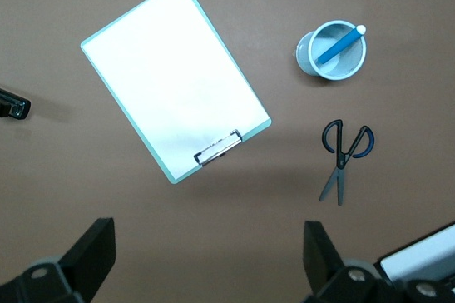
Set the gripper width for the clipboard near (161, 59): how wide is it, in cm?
22.1 cm
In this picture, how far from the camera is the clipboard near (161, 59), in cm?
58.3 cm
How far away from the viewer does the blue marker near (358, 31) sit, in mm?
470 mm
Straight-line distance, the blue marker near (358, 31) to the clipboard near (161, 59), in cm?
33.3 cm
